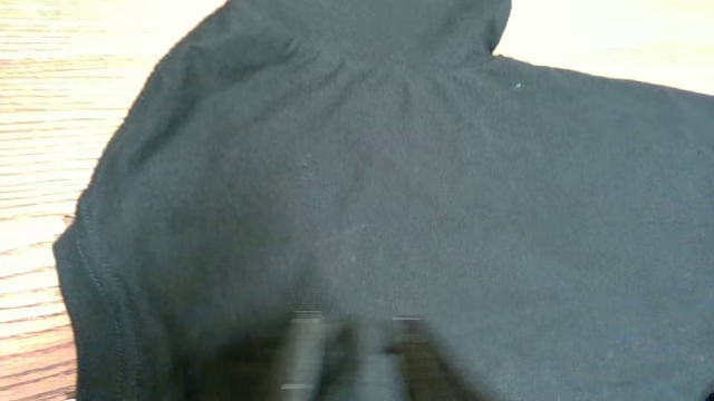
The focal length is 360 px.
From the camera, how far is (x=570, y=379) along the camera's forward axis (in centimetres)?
24.1

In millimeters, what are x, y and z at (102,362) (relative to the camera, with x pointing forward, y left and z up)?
(173, 124, -78)

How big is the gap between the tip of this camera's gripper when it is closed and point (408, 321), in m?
0.133

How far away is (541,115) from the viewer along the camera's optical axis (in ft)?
0.914

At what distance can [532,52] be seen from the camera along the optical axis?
0.288 m

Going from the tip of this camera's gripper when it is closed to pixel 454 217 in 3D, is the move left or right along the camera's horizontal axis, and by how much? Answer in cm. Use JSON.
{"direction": "right", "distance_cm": 6.5}

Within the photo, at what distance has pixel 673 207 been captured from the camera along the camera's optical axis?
29.6cm

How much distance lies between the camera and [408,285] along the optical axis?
0.732 ft

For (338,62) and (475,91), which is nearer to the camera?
(338,62)

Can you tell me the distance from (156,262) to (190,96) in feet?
0.314

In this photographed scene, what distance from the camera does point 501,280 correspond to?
24.2cm

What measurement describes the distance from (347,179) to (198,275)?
0.331 feet

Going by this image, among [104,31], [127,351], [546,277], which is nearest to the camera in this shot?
[127,351]

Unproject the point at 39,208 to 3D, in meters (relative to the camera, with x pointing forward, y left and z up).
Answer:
(0.183, 0.162, -0.004)

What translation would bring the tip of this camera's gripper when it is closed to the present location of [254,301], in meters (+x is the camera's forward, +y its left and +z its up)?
(0.101, 0.055, -0.021)

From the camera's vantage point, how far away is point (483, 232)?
0.246 m

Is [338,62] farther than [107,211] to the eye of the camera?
Yes

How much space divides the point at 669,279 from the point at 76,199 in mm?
407

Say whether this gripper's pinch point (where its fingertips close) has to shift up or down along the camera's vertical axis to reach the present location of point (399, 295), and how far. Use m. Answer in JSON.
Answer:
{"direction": "down", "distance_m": 0.024}

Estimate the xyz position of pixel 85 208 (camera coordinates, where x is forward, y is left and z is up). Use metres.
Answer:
(0.185, 0.141, -0.004)

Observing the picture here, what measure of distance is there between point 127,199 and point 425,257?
0.568 ft

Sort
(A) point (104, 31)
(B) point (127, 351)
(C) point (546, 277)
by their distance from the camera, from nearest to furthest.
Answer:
(B) point (127, 351), (A) point (104, 31), (C) point (546, 277)

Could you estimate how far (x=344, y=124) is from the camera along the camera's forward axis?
0.234 metres

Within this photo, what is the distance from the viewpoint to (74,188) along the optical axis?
188 millimetres

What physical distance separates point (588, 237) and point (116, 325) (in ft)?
1.003

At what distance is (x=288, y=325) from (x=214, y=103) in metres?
0.136
